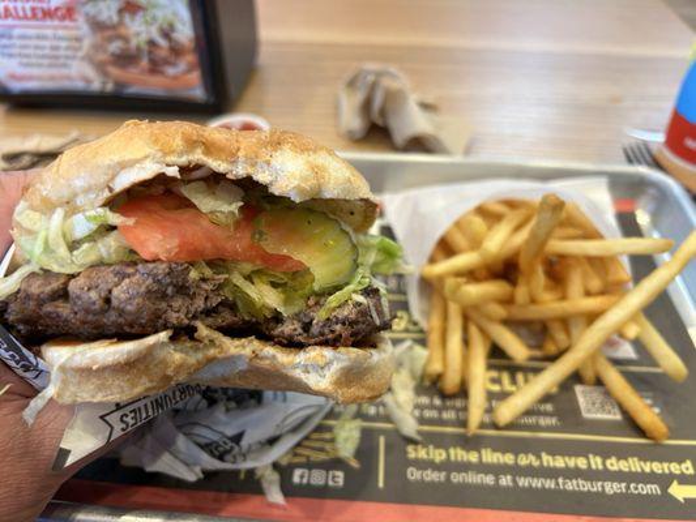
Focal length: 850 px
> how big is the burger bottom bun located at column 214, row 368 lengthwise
4.6 in
